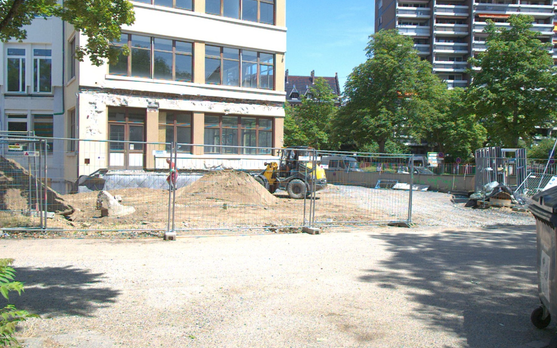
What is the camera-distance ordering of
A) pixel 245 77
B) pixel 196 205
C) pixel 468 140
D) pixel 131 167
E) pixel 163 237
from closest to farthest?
pixel 163 237, pixel 196 205, pixel 131 167, pixel 245 77, pixel 468 140

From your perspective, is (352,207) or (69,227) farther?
(352,207)

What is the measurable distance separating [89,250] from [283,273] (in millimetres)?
3921

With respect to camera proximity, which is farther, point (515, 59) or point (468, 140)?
point (468, 140)

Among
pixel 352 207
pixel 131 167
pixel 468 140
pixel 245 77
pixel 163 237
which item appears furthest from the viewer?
pixel 468 140

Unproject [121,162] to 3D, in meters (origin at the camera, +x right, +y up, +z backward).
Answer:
(-9.18, 0.65, -29.22)

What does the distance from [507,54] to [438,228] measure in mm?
23270

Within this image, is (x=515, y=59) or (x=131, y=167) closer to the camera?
(x=131, y=167)

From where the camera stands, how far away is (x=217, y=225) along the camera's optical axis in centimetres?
1331

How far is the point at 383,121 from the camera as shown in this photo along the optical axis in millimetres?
41681

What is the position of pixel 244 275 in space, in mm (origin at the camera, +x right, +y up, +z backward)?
(-513, -1441, -7476)

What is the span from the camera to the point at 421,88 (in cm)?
4215

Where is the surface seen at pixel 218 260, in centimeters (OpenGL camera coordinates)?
(-105, -144, -872)

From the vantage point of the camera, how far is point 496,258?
903 centimetres

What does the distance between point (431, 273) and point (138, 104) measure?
24.6 m

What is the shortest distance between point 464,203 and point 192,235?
14734 millimetres

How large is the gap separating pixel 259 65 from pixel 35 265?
89.1ft

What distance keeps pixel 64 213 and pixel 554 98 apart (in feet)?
96.1

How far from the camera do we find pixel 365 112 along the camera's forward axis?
138 feet

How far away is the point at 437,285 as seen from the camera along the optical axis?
678cm

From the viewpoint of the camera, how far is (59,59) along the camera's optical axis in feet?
107

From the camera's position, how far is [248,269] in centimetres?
788

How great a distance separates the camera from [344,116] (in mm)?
43448
